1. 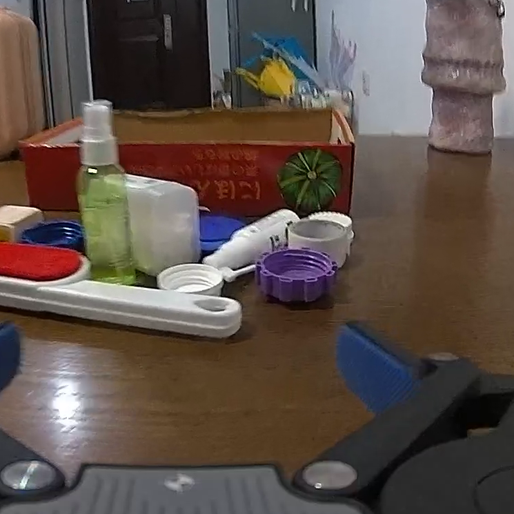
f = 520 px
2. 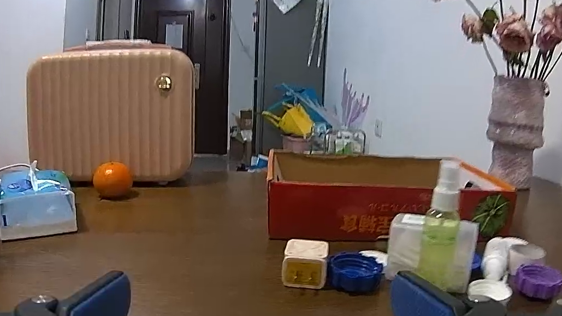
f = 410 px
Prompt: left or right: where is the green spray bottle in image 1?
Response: Left.

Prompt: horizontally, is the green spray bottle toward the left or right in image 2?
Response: Right.

